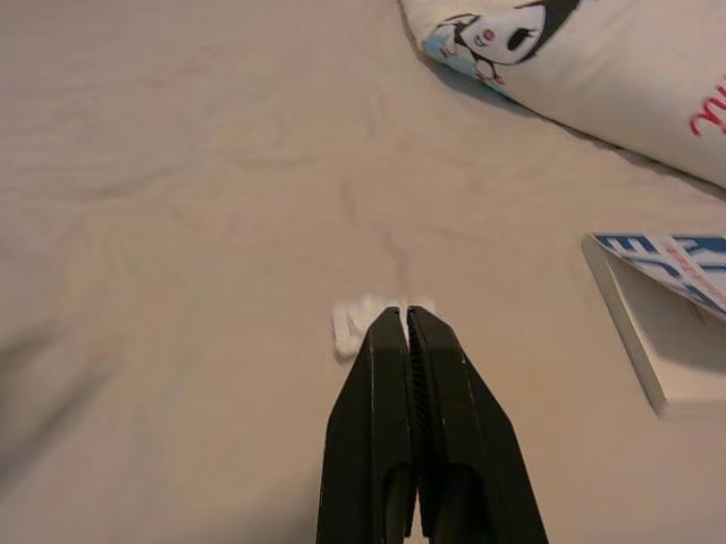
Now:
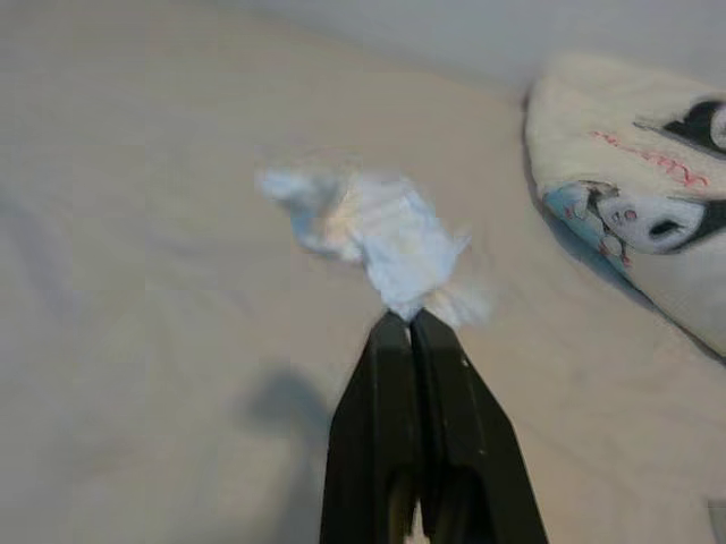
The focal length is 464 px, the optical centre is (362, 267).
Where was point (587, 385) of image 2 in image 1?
[481, 188]
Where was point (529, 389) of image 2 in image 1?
[434, 204]
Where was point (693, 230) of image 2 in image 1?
[541, 30]
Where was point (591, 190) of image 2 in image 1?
[456, 24]
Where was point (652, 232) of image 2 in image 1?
[510, 43]
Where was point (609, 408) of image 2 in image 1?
[501, 198]
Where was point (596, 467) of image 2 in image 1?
[494, 241]
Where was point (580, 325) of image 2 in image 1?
[471, 145]
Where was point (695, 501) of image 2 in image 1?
[570, 240]
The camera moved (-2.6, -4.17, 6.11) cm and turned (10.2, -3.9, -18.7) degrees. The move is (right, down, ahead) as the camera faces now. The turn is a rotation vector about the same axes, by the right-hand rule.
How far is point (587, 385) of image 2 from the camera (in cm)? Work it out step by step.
Same point in image 1: (481, 188)
Lens distortion: small
With the camera's turn undone = (481, 188) rotated by (-10.2, 3.9, 18.7) degrees = (520, 317)
Disparity in y = 317 − 385 = -68 px
Pixels from centre = 317 − 267 = 50 px
Depth = (focal length × move down − pixels from centre × move ahead) ÷ disparity = (464 × (-4.17) − 50 × 6.11) ÷ (-68) = (-1934.88 − 305.5) ÷ (-68) = -2240.38 ÷ (-68) = 32.9 cm
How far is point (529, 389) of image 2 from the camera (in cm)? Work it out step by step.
Same point in image 1: (434, 204)
Lens distortion: small
With the camera's turn undone = (434, 204) rotated by (-10.2, 3.9, 18.7) degrees = (469, 317)
Disparity in y = 317 − 389 = -72 px
Pixels from centre = 317 − 267 = 50 px
Depth = (focal length × move down − pixels from centre × move ahead) ÷ disparity = (464 × (-4.17) − 50 × 6.11) ÷ (-72) = (-1934.88 − 305.5) ÷ (-72) = -2240.38 ÷ (-72) = 31.1 cm
